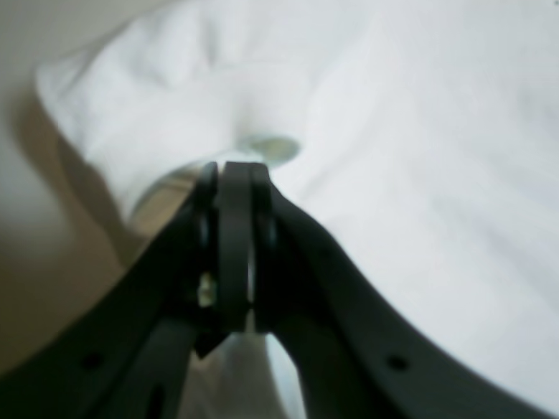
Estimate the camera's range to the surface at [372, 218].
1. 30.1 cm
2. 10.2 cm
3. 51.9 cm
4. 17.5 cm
4
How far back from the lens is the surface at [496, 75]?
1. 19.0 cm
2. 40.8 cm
1
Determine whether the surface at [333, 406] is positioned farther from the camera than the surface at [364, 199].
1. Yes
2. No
2
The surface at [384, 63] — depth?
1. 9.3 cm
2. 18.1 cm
2
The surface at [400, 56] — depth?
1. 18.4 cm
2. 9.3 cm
1
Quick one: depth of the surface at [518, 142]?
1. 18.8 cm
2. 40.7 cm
1
